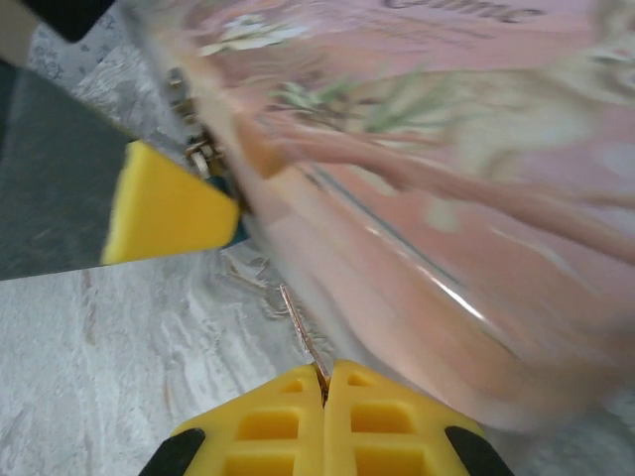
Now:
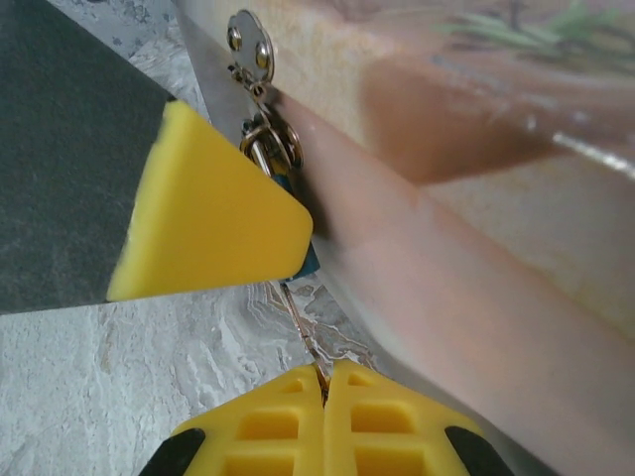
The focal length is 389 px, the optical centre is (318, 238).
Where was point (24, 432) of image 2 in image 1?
[21, 402]
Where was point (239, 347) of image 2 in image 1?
[204, 312]
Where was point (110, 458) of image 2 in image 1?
[99, 412]
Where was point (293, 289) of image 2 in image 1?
[247, 261]
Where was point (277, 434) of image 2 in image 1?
on the gripper
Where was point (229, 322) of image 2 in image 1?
[195, 293]
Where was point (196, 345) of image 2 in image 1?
[168, 315]
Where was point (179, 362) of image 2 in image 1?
[153, 329]
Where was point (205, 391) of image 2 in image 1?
[177, 350]
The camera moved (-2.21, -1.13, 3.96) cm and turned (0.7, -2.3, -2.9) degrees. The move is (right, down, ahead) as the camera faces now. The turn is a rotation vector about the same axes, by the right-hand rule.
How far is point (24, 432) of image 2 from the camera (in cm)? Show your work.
Match in image 1: (21, 402)
Lens distortion: small
Corrected for the turn = (21, 402) rotated by (-0.7, 2.3, 2.9) degrees = (36, 388)
Disparity in y = 388 - 432 = -44 px
Pixels from centre = 388 - 238 = 150 px
Depth = (focal length * move down - pixels from centre * move ahead) / disparity = (389 * (-1.13) - 150 * 3.96) / (-44) = (-439.57 - 594) / (-44) = -1033.57 / (-44) = 23.5 cm
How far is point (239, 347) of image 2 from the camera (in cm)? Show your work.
Match in image 1: (204, 312)
Lens distortion: small
Corrected for the turn = (204, 312) rotated by (-0.7, 2.3, 2.9) degrees = (217, 311)
Disparity in y = 311 - 347 = -36 px
Pixels from centre = 311 - 238 = 73 px
Depth = (focal length * move down - pixels from centre * move ahead) / disparity = (389 * (-1.13) - 73 * 3.96) / (-36) = (-439.57 - 289.08) / (-36) = -728.65 / (-36) = 20.2 cm
